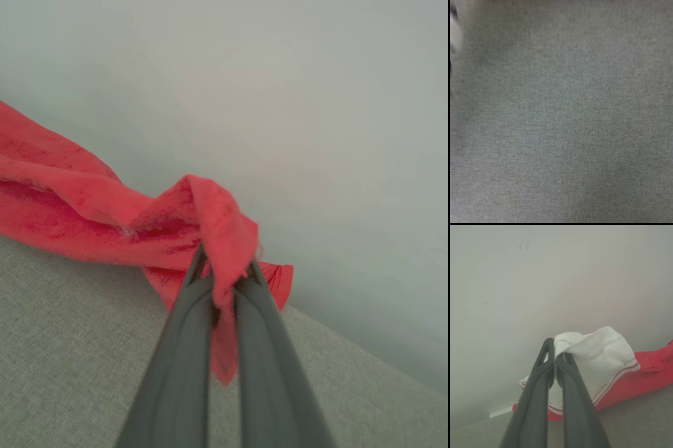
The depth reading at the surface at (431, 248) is 12.1 inches.
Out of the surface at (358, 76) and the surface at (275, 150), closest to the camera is the surface at (358, 76).
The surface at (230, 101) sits 12.3 inches from the camera.
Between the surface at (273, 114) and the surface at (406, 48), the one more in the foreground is the surface at (406, 48).
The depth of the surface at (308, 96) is 10.8 inches.
